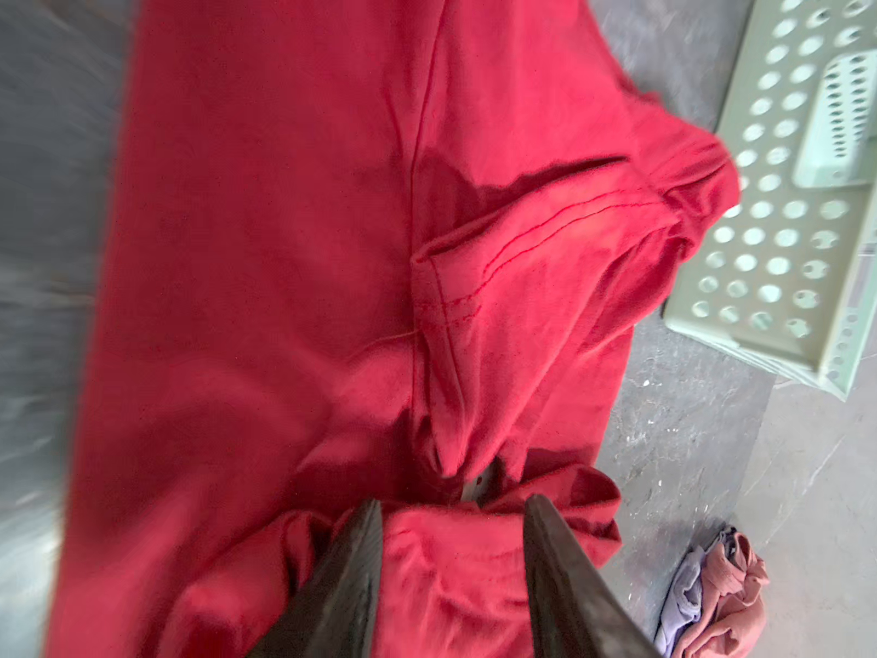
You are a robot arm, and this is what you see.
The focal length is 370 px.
To get the mint-green basket at pixel x=829, y=115 over to the red t-shirt at pixel x=416, y=206, would it have to move closer to the camera or farther from the camera?
Answer: Closer
Right or left? Which way must the mint-green basket at pixel x=829, y=115 be moved for it to appear horizontally centred in the photo?
Answer: Left
To avoid the red t-shirt at pixel x=416, y=206, does the gripper need to move down or up in the image?
Answer: Down
Which way along the image's horizontal axis does the mint-green basket at pixel x=829, y=115 need to go to meet the red t-shirt at pixel x=416, y=206? Reply with left or right.
Answer: Left
